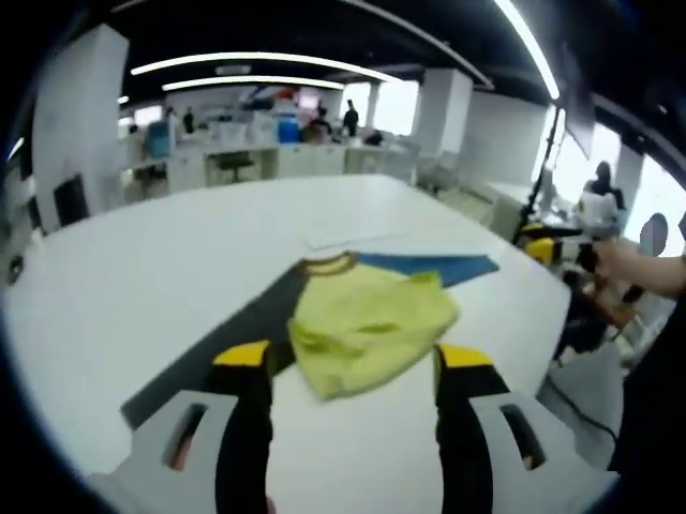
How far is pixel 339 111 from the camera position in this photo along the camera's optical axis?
555.5 cm

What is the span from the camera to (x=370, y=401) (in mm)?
261

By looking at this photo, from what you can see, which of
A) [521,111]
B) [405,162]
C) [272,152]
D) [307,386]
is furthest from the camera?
[521,111]

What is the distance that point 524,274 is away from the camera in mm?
597

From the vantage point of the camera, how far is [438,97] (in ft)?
11.388

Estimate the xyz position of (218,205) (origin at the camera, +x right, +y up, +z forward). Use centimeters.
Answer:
(-47.3, 16.3, 69.8)

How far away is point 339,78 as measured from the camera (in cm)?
536.4

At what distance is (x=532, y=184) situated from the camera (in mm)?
3329

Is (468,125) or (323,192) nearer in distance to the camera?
(323,192)

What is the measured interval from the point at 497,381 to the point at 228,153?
10.706 ft

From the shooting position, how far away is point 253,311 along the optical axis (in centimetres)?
36.3

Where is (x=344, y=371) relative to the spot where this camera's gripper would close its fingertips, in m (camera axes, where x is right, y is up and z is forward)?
(-0.007, -0.112, 0.154)

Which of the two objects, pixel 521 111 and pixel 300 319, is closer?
pixel 300 319

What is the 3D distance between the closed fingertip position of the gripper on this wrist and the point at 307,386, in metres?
0.207

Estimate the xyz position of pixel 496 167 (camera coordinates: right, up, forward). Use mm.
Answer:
(3067, 1765, 3875)

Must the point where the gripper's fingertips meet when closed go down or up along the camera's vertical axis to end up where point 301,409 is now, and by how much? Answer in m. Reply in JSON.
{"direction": "down", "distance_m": 0.155}

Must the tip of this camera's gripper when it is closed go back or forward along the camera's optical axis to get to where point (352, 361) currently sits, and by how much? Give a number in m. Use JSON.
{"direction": "forward", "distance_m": 0.168}

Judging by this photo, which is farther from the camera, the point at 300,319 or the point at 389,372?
the point at 300,319

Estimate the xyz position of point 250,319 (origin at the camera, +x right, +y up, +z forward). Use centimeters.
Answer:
(-17.1, -11.6, 34.6)

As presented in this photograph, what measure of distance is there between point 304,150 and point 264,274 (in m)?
2.132

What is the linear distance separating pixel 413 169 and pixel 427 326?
99.34 inches

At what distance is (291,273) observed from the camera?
458 millimetres

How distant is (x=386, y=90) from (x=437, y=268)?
5992 mm

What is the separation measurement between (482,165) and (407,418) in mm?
5218

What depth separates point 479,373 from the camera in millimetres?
73

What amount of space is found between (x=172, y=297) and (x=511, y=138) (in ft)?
17.443

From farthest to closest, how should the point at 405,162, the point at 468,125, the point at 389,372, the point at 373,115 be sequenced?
the point at 373,115 > the point at 468,125 > the point at 405,162 > the point at 389,372
